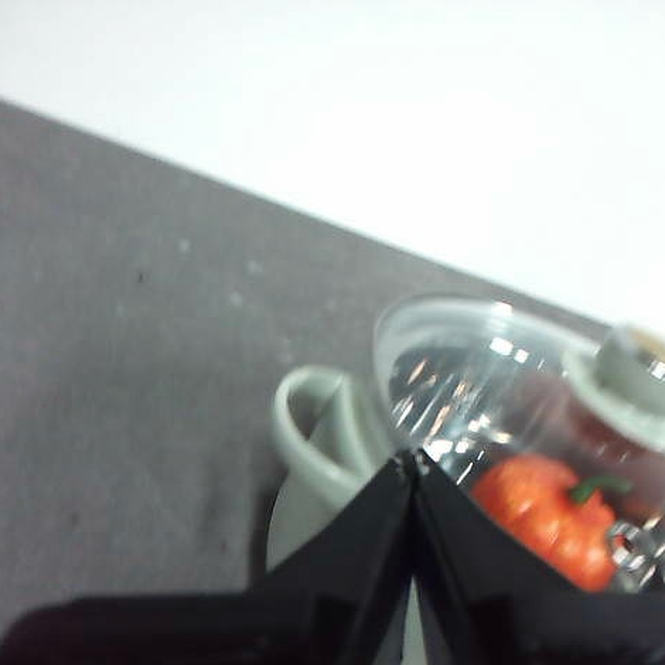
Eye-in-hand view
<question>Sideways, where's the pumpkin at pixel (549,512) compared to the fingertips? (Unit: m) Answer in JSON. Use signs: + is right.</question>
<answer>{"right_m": 0.067}</answer>
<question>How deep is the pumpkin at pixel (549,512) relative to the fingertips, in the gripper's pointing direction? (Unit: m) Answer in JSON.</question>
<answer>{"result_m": 0.149}</answer>
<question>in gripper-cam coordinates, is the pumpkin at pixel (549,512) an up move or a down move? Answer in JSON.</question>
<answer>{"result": "down"}</answer>
